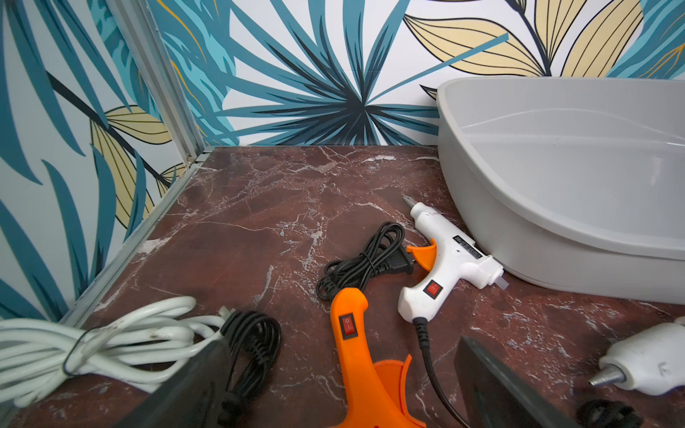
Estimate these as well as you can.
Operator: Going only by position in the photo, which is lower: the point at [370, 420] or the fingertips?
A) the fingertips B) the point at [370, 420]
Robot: B
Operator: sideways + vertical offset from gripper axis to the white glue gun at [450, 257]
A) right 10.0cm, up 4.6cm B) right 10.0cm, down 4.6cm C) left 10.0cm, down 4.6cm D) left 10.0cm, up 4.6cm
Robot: B
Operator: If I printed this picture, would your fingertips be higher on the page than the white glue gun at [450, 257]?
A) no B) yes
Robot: A
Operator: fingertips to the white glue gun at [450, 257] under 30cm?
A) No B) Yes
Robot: B
